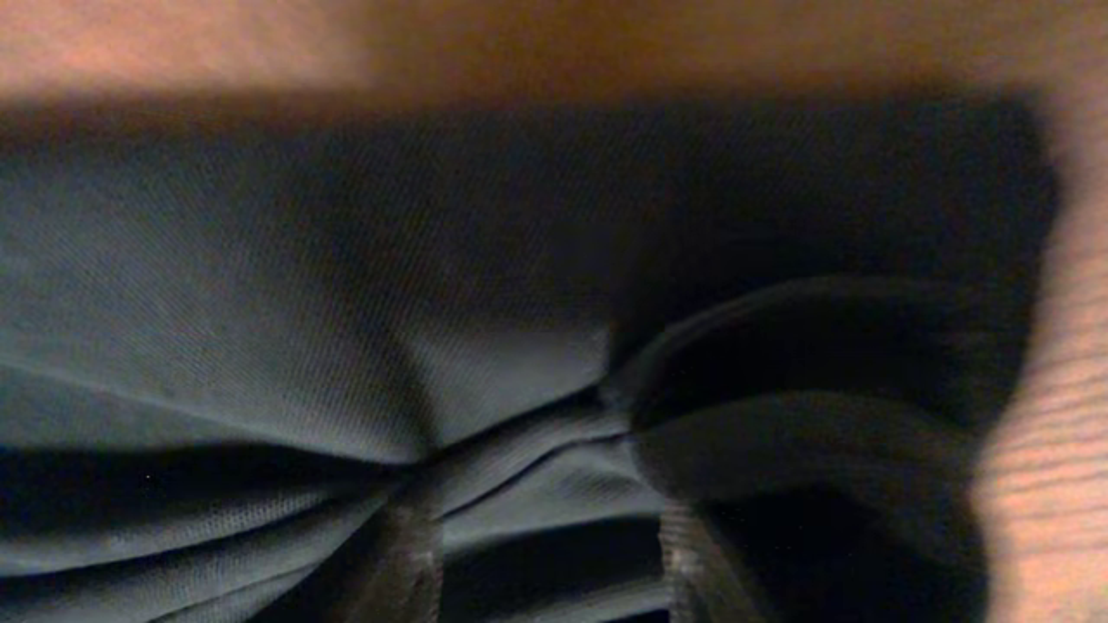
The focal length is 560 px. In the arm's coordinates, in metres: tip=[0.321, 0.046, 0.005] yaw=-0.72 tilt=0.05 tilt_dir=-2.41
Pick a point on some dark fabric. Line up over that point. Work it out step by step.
Dark fabric: pixel (551, 321)
Where the gripper would land: (549, 432)
Gap right in the picture ≈ 0.000 m
Gap up in the picture ≈ 0.025 m
Picture right, in the arm's axes = (cos(yaw), sin(yaw)) = (cos(-0.72), sin(-0.72)) = (0.752, -0.659)
Picture up, in the arm's axes = (-sin(yaw), cos(yaw)) = (0.659, 0.752)
Move = gap right × picture right + gap up × picture up = 0.000 × (0.752, -0.659) + 0.025 × (0.659, 0.752) = (0.016, 0.019) m
Target = tip + move = (0.321, 0.046) + (0.016, 0.019) = (0.337, 0.065) m
Distance to move = √(0.016² + 0.019²) = 0.025 m
Lined up before moving (within 0.02 m)? 0.025 ≥ 0.02, so no
